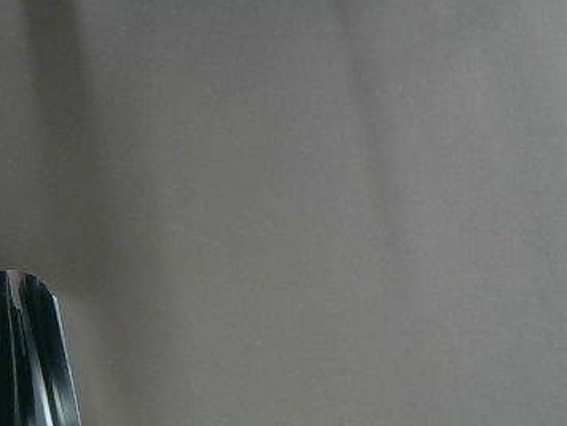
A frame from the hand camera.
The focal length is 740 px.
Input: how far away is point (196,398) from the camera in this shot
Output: 350mm
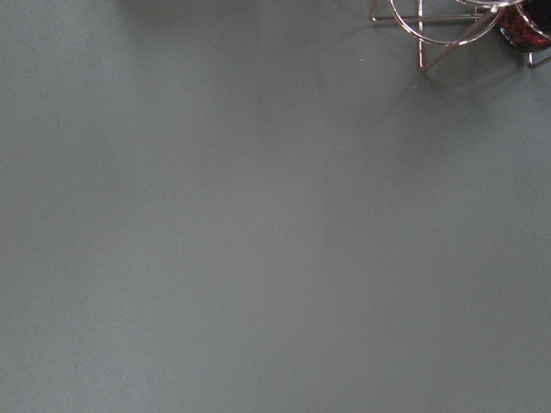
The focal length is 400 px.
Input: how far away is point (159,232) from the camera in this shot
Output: 343mm
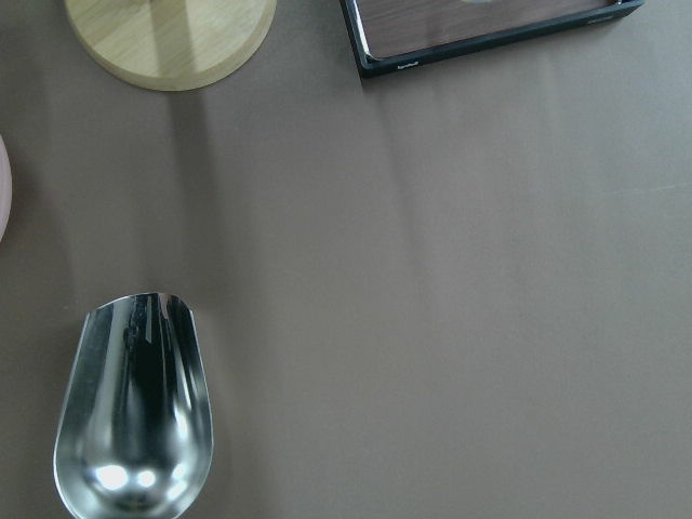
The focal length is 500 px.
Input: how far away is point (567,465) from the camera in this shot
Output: 356mm
